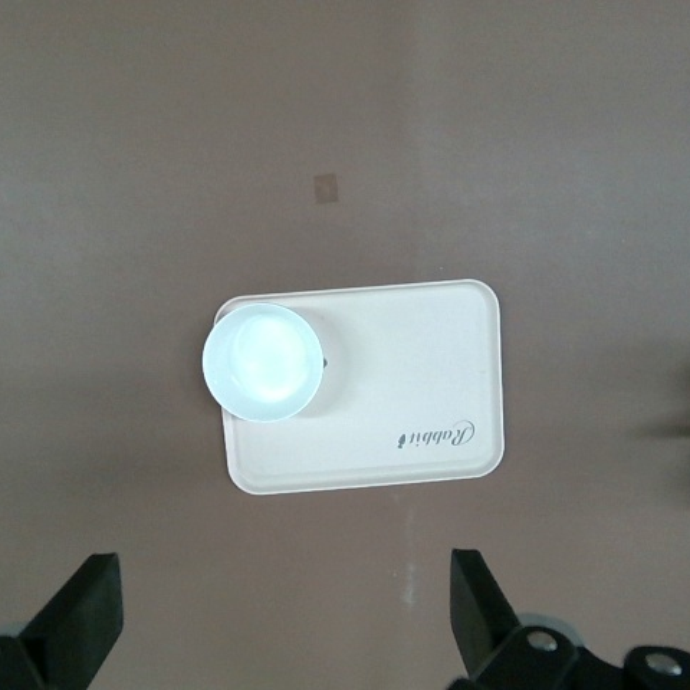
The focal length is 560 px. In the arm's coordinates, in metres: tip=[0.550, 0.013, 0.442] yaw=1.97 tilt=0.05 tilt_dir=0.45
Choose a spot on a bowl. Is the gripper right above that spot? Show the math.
Bowl: at (263, 351)
Going straight down, the gripper lands at: (312, 356)
Gap right in the picture ~ -0.053 m
Gap up in the picture ~ 0.004 m
Picture right, in the arm's axes = (cos(yaw), sin(yaw)) = (cos(1.97), sin(1.97)) = (-0.389, 0.921)
Picture up, in the arm's axes = (-sin(yaw), cos(yaw)) = (-0.921, -0.389)
Move = gap right * picture right + gap up * picture up = -0.053 * (-0.389, 0.921) + 0.004 * (-0.921, -0.389) = (0.017, -0.050) m
Target = tip + move = (0.550, 0.013) + (0.017, -0.050) = (0.567, -0.037) m
Length of the move = sqrt(0.017**2 + (-0.050)**2) = 0.053 m
Lined up (within 0.02 m)? 0.053 >= 0.02, so no
